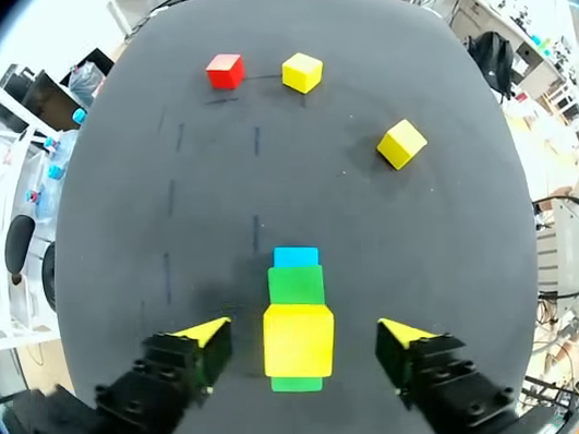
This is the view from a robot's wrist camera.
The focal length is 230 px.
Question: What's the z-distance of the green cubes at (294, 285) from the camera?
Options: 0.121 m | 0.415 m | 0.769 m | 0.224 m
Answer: 0.121 m

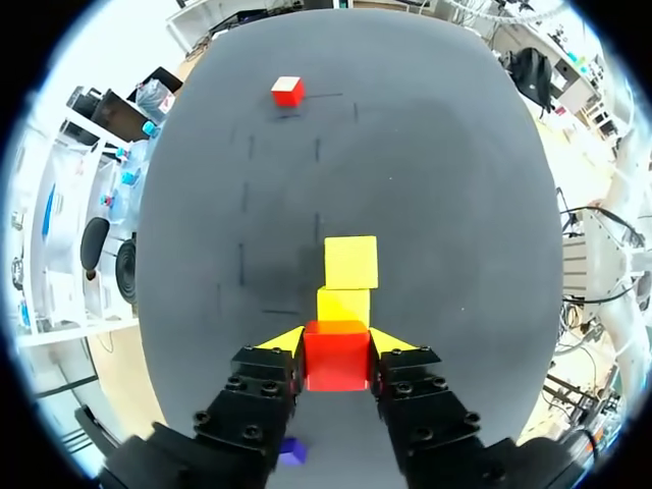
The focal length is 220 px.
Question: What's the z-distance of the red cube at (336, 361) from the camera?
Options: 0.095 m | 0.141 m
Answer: 0.095 m

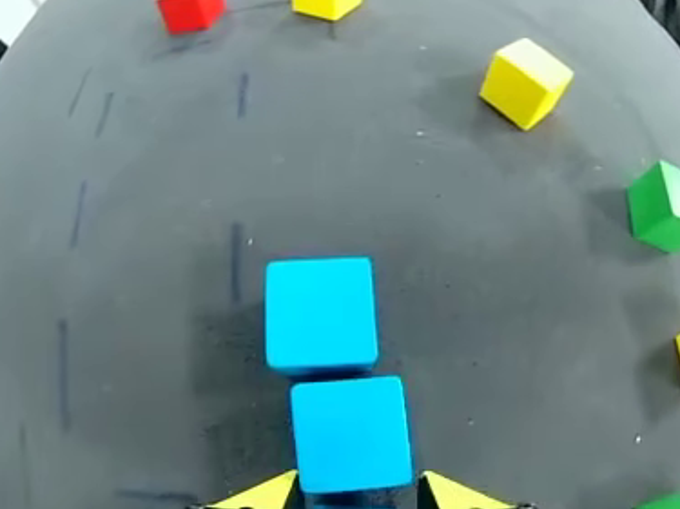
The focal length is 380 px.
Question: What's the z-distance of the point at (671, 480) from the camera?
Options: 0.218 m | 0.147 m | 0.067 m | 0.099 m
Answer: 0.099 m

